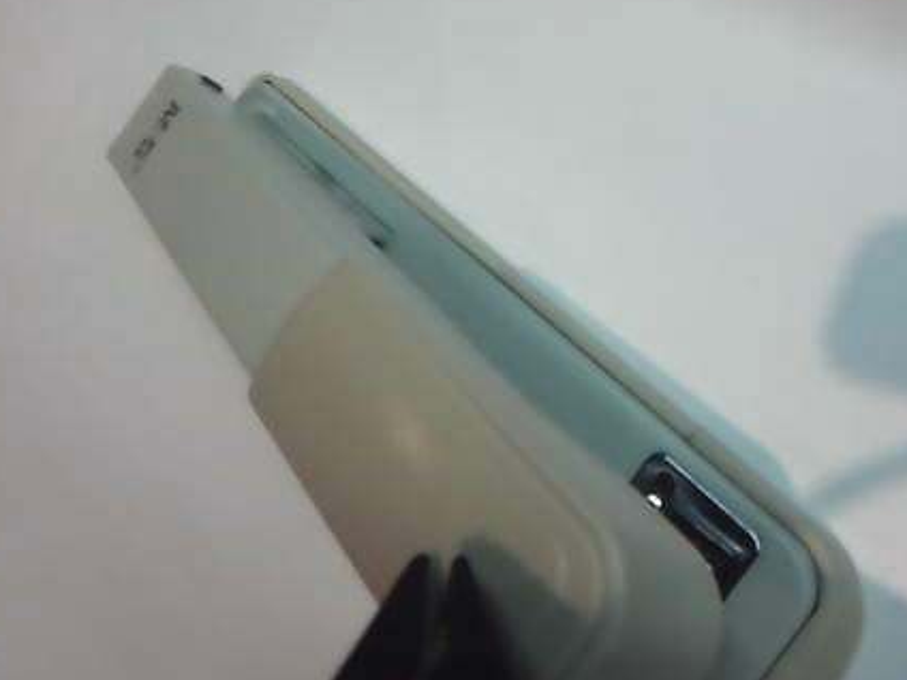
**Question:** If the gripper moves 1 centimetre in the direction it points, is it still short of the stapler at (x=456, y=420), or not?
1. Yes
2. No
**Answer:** 1

